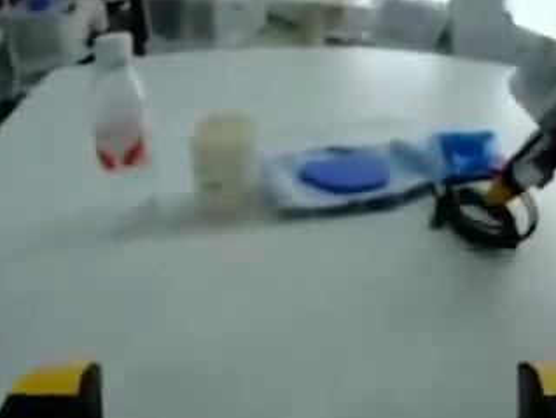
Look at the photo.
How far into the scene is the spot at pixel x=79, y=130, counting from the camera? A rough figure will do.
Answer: About 52 cm
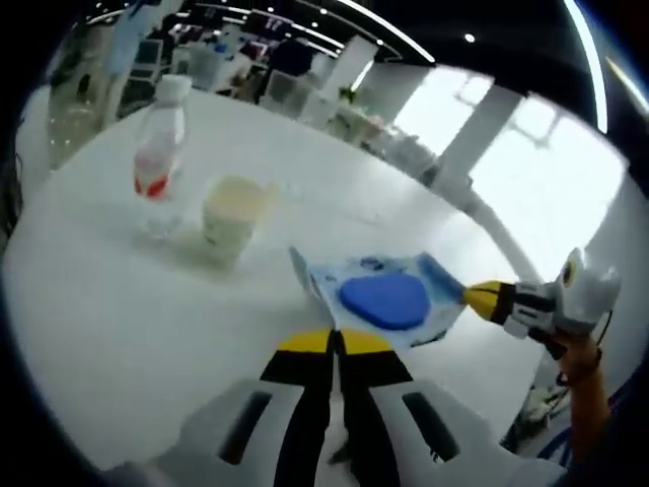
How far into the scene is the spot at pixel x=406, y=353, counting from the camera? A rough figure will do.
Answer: About 26 cm
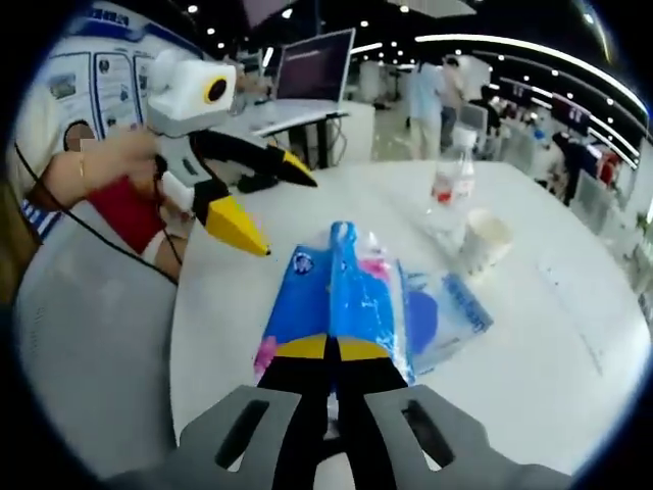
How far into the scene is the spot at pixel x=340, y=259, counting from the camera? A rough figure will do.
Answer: About 15 cm
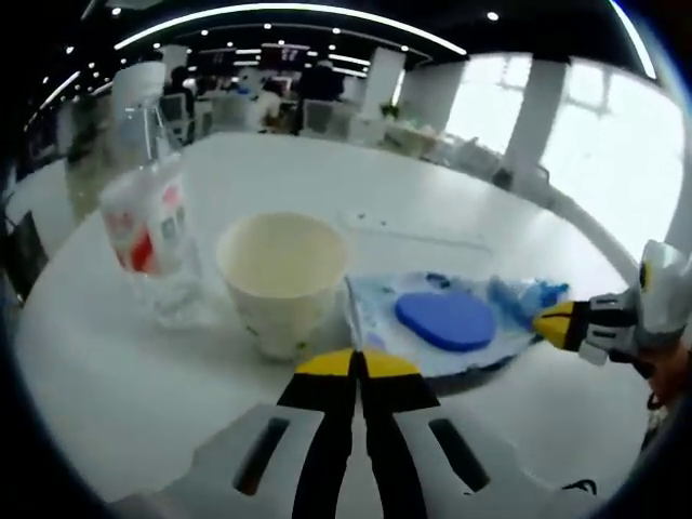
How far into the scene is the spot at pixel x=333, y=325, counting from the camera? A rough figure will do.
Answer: About 17 cm
